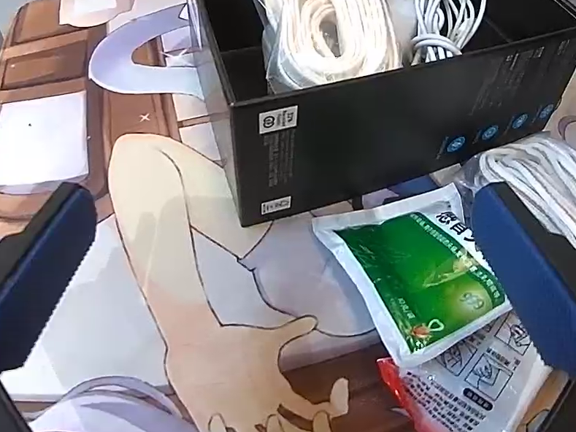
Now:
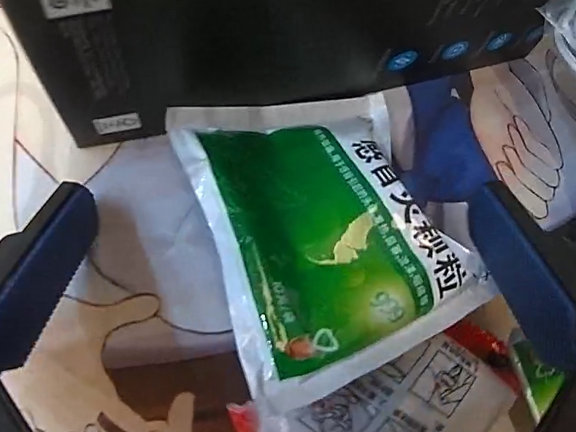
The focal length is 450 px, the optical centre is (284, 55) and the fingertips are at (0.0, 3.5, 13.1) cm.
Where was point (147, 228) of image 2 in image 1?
[300, 274]
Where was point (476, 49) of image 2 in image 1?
[504, 129]
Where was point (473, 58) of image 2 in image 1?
[503, 135]
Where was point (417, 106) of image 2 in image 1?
[468, 175]
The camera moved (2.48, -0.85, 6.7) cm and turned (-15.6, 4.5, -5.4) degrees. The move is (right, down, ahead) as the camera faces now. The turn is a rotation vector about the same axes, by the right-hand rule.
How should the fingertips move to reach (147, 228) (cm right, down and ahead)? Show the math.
Match in image 1: (300, 274)
Lens distortion: too large to triangulate
Depth by eye ≈ 11.3 cm
Right of the camera ≈ -3.8 cm
Down from the camera ≈ 4.8 cm
From the fingertips = (right, down, depth) − fingertips = (-3.8, 4.8, 11.3) − (0.0, 3.5, 13.1) = (-3.8, 1.3, -1.8) cm
Would closing now pinch that exact spot? maybe
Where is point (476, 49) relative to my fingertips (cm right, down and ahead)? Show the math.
Match in image 1: (504, 129)
Lens distortion: too large to triangulate
Depth by eye ≈ 14.8 cm
Right of the camera ≈ 6.8 cm
Down from the camera ≈ -0.2 cm
From the fingertips = (right, down, depth) − fingertips = (6.8, -0.2, 14.8) − (0.0, 3.5, 13.1) = (6.8, -3.7, 1.7) cm
Would closing now pinch that exact spot? no
